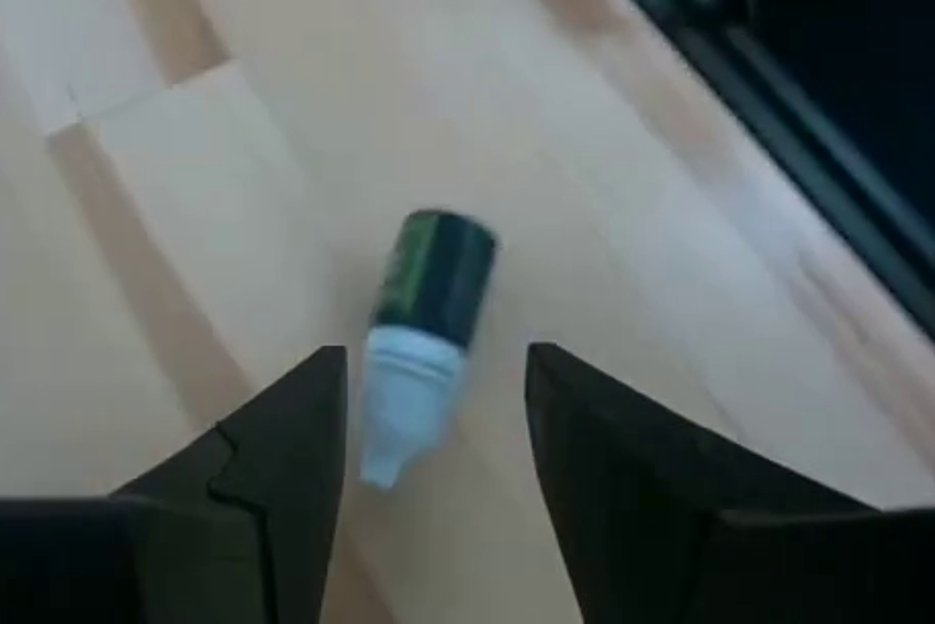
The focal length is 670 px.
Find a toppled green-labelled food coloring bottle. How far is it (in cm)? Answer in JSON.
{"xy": [420, 338], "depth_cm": 11.5}
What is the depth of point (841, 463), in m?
0.133
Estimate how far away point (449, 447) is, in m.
0.126
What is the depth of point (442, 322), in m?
0.117
